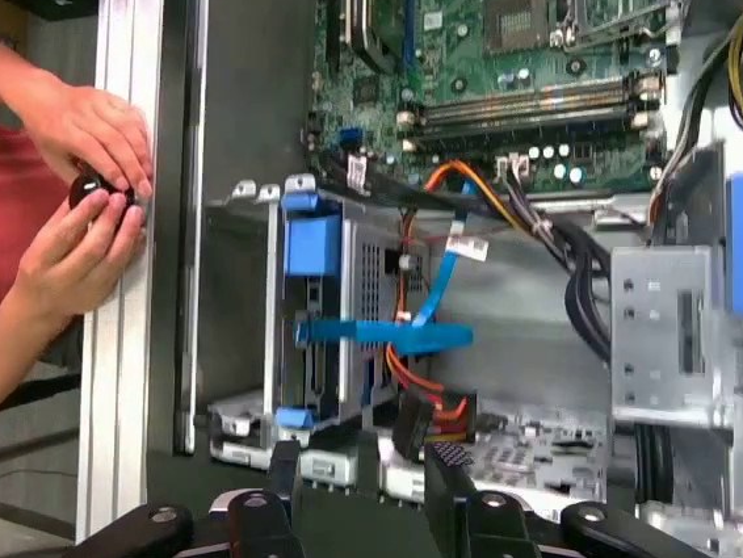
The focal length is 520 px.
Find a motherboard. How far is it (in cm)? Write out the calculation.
Pixel: (490, 54)
Opposite edges: (314, 68), (664, 68)
Size in pixels = 664 - 314 = 350 px
Actual size: about 24.4 cm
Distance = focal length * actual size / size in pixels = 520 * 24.4 / 350 = 36.3 cm
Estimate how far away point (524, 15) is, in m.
0.347
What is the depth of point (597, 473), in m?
0.246
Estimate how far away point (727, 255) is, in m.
0.170
